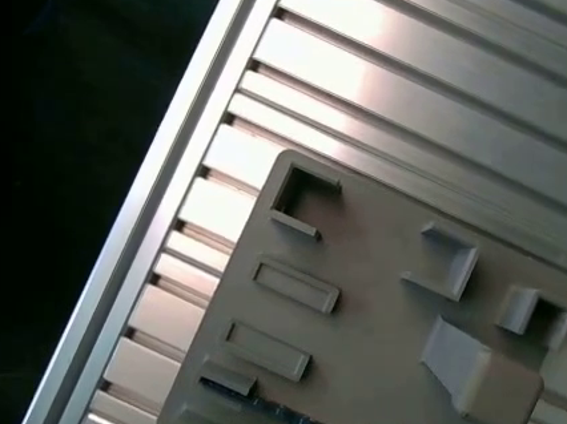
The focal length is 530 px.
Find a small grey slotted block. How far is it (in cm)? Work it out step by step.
Position in the image: (493, 391)
Endpoints: (459, 410), (493, 352)
Size in the image = sqrt((493 - 459)^2 + (410 - 352)^2) = 67 px
True size ≈ 2.7 cm
Depth = focal length * true size / size in the image = 530 * 2.7 / 67 = 21.4 cm
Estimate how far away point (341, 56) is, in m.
0.355
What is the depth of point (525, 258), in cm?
34.9
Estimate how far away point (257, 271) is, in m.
0.336
